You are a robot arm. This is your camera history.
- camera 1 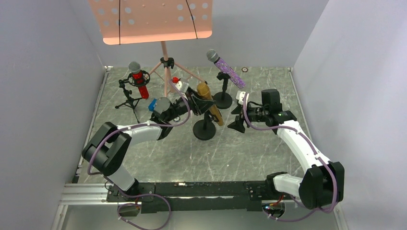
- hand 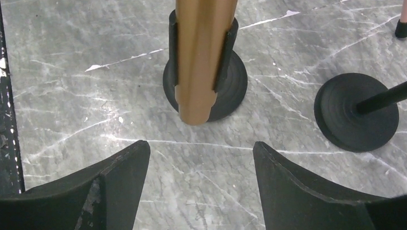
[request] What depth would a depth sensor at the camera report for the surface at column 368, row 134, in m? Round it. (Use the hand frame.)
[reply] approx. 0.31 m
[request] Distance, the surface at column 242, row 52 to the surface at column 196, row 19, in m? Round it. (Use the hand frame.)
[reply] approx. 0.24 m
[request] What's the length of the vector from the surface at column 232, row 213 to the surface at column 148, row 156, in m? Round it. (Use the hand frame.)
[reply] approx. 0.19 m
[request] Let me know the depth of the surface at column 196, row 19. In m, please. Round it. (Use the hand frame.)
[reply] approx. 0.13 m
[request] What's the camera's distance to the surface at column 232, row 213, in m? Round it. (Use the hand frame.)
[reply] approx. 0.30 m
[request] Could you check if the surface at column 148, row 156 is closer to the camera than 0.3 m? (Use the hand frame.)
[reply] yes
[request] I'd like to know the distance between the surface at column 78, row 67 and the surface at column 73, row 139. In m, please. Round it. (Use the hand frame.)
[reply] approx. 0.10 m
